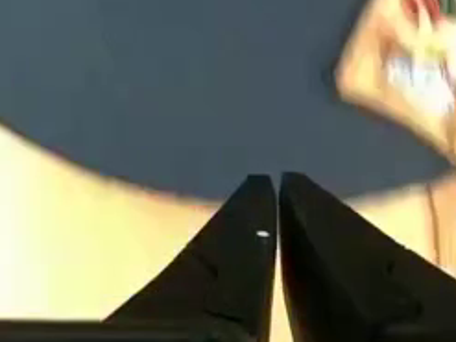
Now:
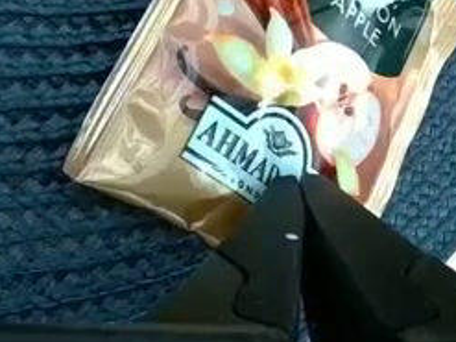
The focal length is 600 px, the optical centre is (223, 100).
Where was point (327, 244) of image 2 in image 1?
on the gripper
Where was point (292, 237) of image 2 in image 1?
on the gripper
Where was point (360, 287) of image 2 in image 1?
on the gripper
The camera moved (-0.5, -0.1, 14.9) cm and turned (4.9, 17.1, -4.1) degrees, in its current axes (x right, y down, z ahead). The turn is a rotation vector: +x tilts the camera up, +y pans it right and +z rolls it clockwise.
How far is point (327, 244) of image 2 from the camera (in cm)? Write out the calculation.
Match in image 1: it moves with the camera, so can't triangulate
Depth ≈ 7.8 cm
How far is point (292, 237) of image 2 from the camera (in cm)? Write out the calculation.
Match in image 1: it moves with the camera, so can't triangulate
Depth ≈ 8.0 cm
